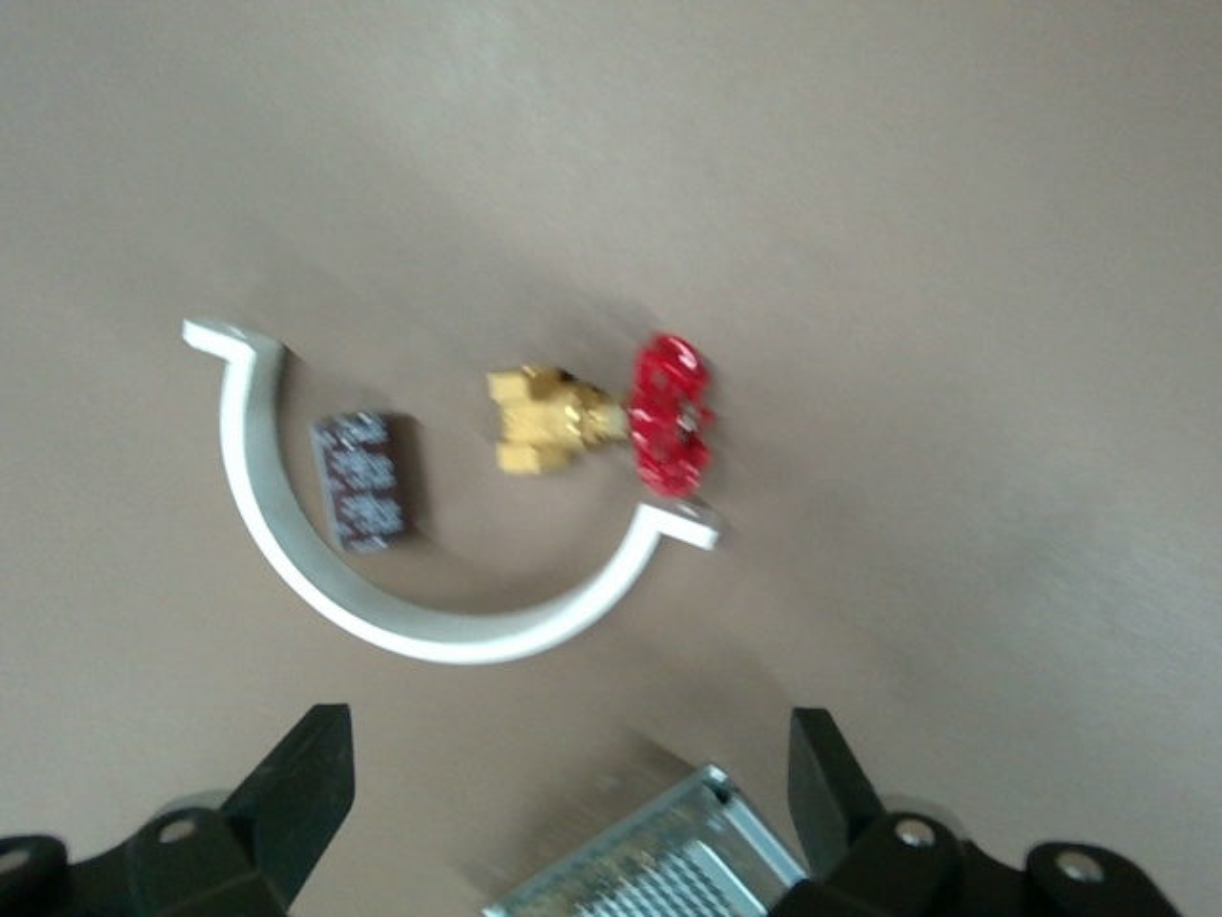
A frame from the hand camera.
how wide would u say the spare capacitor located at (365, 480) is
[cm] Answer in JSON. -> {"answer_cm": 2.6}
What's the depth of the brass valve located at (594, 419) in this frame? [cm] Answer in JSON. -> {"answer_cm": 24.2}
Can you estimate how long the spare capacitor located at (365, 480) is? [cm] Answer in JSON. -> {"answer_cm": 4.9}
